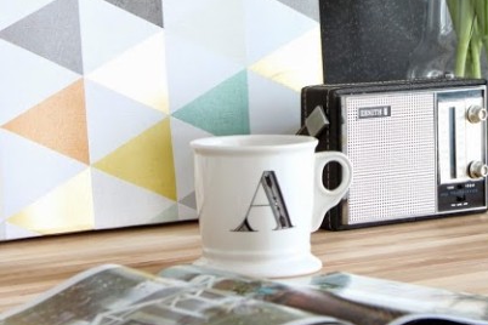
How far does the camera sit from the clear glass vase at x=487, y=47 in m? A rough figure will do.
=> roughly 1.7 meters
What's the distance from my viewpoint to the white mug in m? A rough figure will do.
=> roughly 1.4 meters
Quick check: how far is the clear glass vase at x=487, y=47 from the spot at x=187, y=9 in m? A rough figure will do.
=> roughly 0.3 meters
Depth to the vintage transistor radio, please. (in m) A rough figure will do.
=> roughly 1.6 meters
